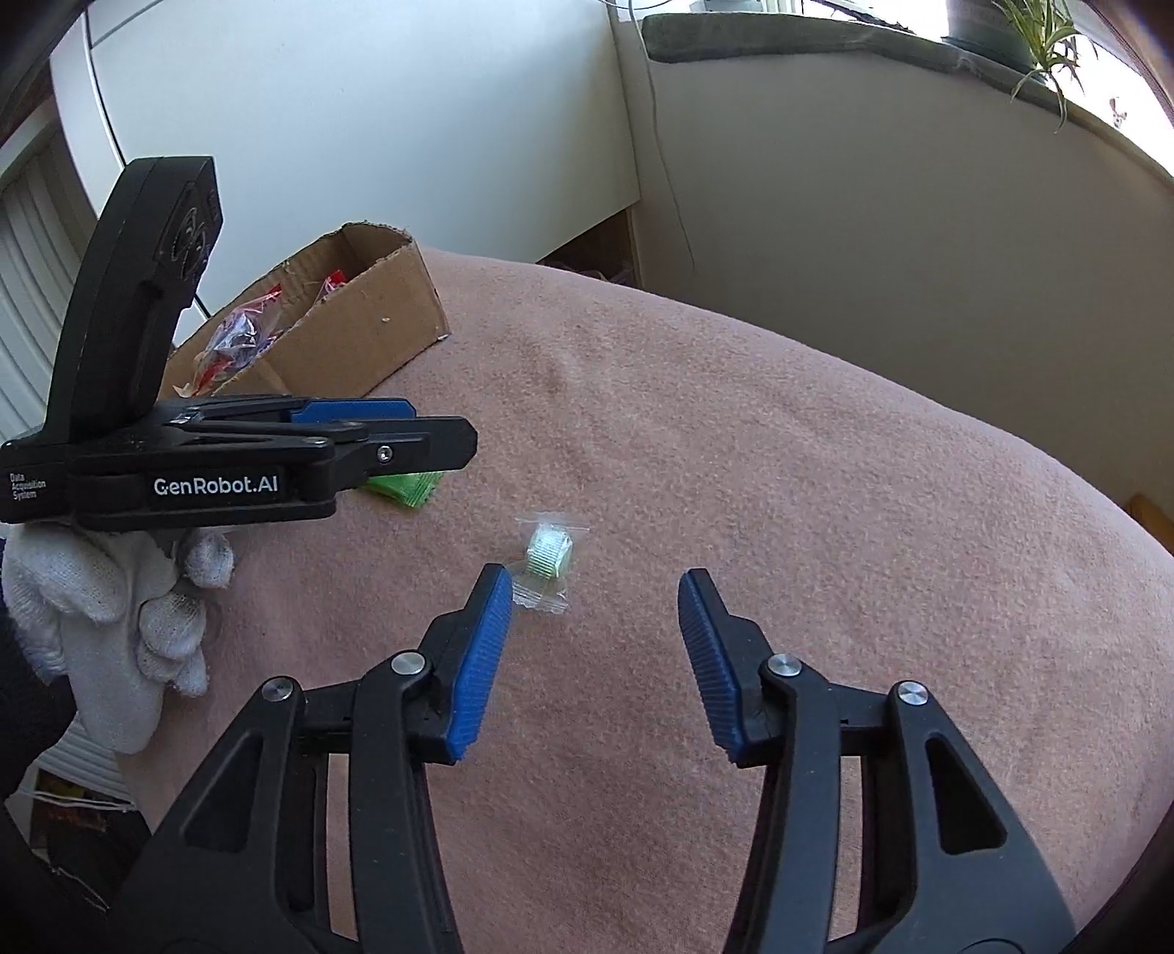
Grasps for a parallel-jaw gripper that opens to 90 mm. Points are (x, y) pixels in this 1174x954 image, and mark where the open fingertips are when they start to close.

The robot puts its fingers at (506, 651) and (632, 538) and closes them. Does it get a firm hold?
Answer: No

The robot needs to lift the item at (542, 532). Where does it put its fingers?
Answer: [[509, 543], [597, 577]]

